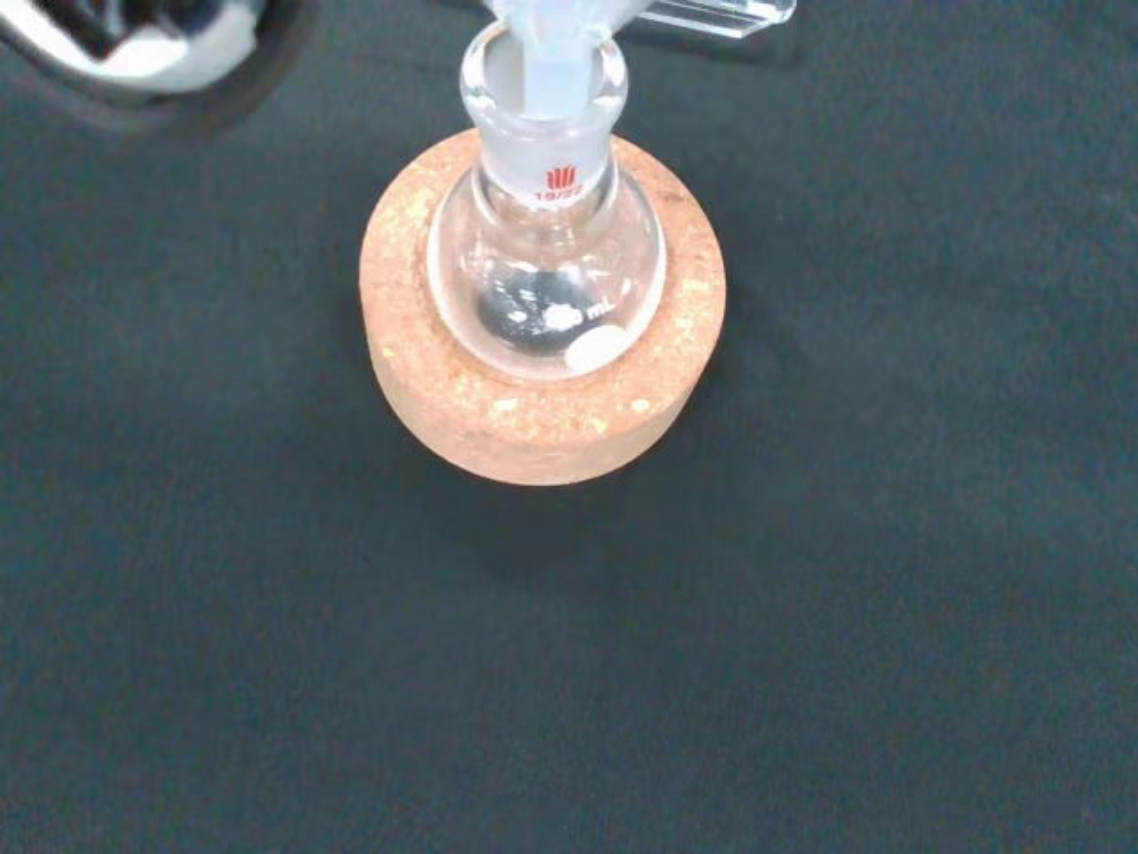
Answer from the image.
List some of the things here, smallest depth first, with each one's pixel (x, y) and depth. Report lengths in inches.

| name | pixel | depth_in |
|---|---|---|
| clear glass flask | [546, 260] | 8.2 |
| round cork ring | [486, 422] | 8.6 |
| shiny metallic round object | [120, 47] | 10.7 |

